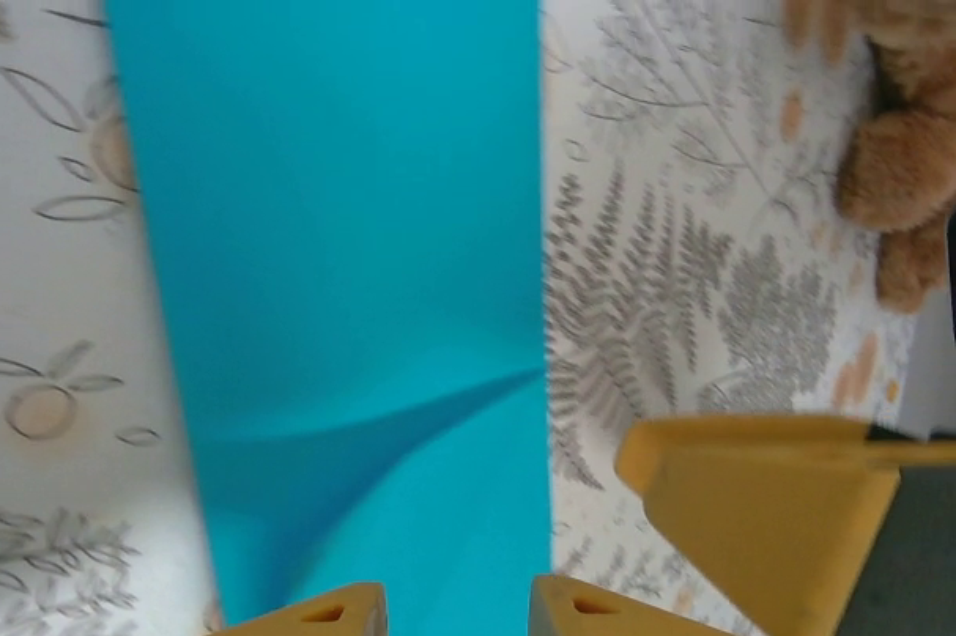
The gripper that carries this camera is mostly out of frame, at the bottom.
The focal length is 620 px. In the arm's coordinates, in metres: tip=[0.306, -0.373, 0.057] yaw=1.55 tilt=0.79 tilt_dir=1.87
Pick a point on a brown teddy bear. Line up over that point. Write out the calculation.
Brown teddy bear: at (898, 169)
Spot straight below the gripper: (303, 516)
Error right in the image: about 0.297 m
Error up in the image: about 0.082 m
Image right, in the arm's axes = (cos(yaw), sin(yaw)) = (cos(1.55), sin(1.55)) = (0.021, 1.000)
Image up, in the arm's axes = (-sin(yaw), cos(yaw)) = (-1.000, 0.021)
Move = error right * image right + error up * image up = 0.297 * (0.021, 1.000) + 0.082 * (-1.000, 0.021) = (-0.076, 0.299) m
Goal = tip + move = (0.306, -0.373) + (-0.076, 0.299) = (0.230, -0.074) m
Length of the move = sqrt((-0.076)^2 + 0.299^2) = 0.309 m
Lined up already (within 0.02 m)? 0.309 >= 0.02, so no
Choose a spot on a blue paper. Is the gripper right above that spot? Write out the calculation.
Blue paper: at (337, 153)
Spot straight below the gripper: (303, 516)
Error right in the image: about 0.013 m
Error up in the image: about 0.071 m
Image right, in the arm's axes = (cos(yaw), sin(yaw)) = (cos(1.55), sin(1.55)) = (0.021, 1.000)
Image up, in the arm's axes = (-sin(yaw), cos(yaw)) = (-1.000, 0.021)
Move = error right * image right + error up * image up = 0.013 * (0.021, 1.000) + 0.071 * (-1.000, 0.021) = (-0.071, 0.014) m
Goal = tip + move = (0.306, -0.373) + (-0.071, 0.014) = (0.235, -0.359) m
Length of the move = sqrt((-0.071)^2 + 0.014^2) = 0.072 m
Lined up (within 0.02 m)? 0.072 >= 0.02, so no
